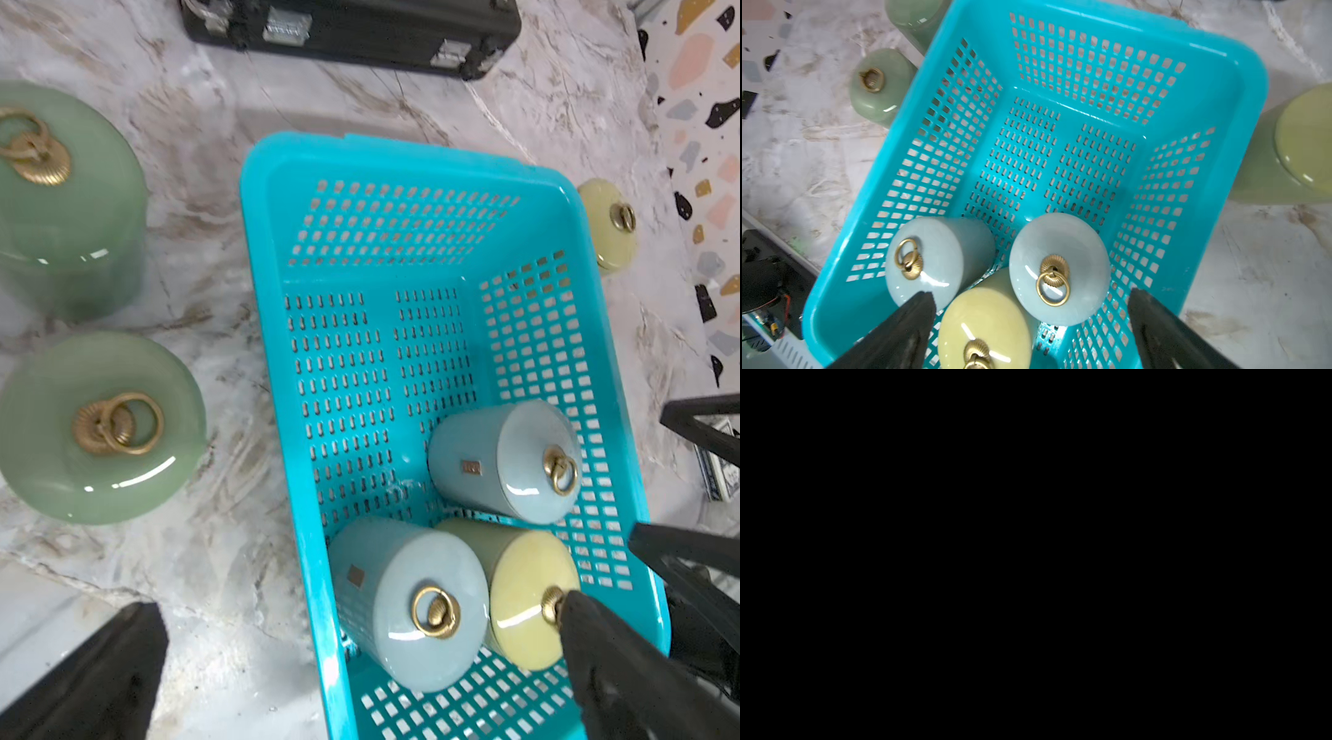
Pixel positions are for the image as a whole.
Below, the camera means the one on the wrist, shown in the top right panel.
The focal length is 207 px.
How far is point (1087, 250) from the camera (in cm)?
15.7
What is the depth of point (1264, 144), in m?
0.160
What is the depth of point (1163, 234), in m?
0.155
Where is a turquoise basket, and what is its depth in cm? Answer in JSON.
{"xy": [1240, 95], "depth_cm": 13.9}
